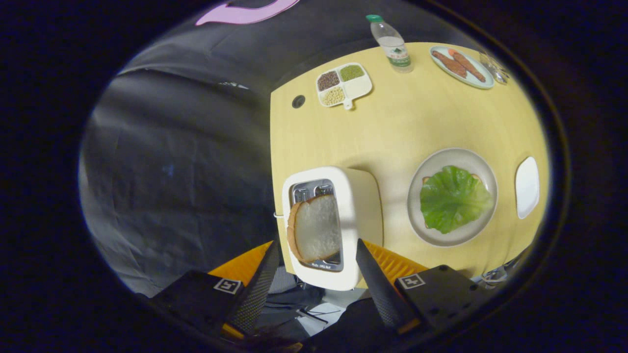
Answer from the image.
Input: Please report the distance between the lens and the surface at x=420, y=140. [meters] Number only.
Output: 0.282
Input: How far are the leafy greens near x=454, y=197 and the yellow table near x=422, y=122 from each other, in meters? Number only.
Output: 0.193
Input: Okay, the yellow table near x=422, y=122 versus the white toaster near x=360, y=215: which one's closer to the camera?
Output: white toaster
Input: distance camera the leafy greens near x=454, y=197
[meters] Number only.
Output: 0.221
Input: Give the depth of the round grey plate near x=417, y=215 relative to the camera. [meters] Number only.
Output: 0.274
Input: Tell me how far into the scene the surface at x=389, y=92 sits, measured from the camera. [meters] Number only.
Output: 0.310
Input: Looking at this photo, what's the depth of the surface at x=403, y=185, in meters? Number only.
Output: 0.308
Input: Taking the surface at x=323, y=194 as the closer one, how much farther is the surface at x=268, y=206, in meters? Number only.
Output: 0.527
